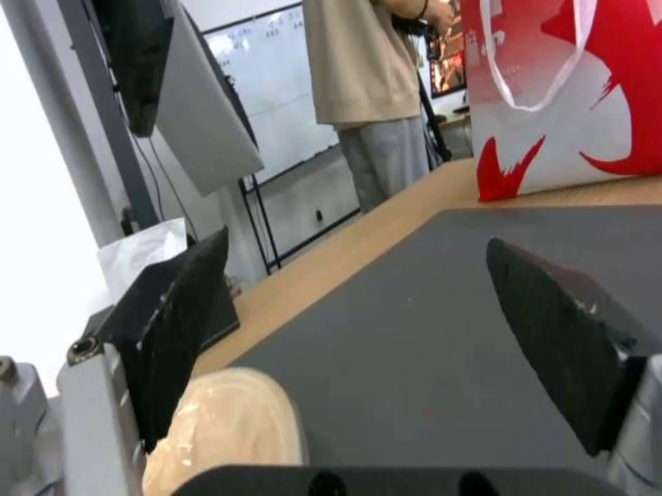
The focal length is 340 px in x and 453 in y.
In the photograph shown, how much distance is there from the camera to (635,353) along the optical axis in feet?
0.231

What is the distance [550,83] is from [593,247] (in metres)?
0.177

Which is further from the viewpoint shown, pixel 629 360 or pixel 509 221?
pixel 509 221

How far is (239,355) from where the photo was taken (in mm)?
454

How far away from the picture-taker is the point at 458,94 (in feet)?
5.552

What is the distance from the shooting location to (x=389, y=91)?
112.9 centimetres

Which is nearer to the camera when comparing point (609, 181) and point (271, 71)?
point (609, 181)

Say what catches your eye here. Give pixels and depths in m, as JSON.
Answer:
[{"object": "shallow beige bowl", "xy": [227, 426], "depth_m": 0.255}, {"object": "red-and-white takeout bag", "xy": [586, 104], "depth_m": 0.421}]

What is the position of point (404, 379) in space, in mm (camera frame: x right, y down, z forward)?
(66, 87, 301)

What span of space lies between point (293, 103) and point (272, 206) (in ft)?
2.337

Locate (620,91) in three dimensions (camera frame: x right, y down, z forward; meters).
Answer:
(0.348, -0.144, 0.399)

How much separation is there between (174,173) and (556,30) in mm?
2848

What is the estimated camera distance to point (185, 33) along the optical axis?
1.404m

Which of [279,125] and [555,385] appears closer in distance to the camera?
[555,385]

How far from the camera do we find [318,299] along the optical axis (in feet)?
1.677

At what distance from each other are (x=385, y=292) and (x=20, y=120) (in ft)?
1.956

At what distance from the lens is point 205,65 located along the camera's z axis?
1.481m

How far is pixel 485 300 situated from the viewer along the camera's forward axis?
0.350 m
